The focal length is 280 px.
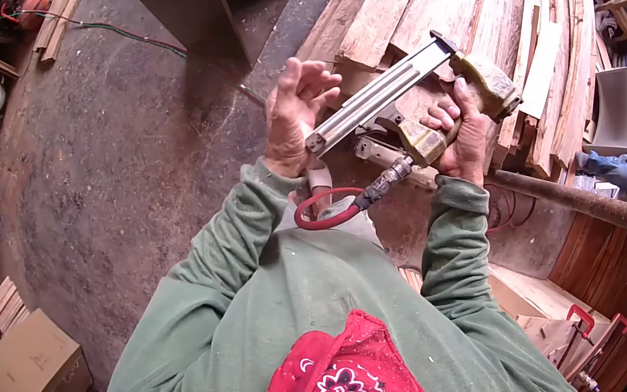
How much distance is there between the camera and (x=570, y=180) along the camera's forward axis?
1.131 m

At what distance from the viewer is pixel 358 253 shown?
0.419 meters

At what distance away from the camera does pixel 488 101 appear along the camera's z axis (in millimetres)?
306

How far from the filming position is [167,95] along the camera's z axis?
3.912ft

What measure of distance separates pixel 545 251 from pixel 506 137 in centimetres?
134.4

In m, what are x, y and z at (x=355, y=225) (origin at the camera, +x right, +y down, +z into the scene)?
(0.105, 0.073, 0.679)

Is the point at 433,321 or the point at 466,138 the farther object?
the point at 466,138

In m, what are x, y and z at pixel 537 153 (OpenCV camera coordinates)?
(0.998, -0.174, 0.923)

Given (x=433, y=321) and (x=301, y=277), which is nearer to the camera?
(x=433, y=321)

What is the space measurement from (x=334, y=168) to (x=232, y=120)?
55.6 cm

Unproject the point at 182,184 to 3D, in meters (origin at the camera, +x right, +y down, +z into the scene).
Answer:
(-0.675, -0.046, 1.308)

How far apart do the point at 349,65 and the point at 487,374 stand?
3.100 feet

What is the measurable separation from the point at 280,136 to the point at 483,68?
29.6 centimetres

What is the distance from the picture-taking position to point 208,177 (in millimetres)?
1304

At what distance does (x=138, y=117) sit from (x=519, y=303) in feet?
6.780

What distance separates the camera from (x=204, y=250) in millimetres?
324

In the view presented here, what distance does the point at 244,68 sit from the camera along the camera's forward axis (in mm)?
1208

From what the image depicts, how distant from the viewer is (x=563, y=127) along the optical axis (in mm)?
863

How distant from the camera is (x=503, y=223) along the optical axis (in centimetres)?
140.8

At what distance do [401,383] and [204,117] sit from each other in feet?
4.397
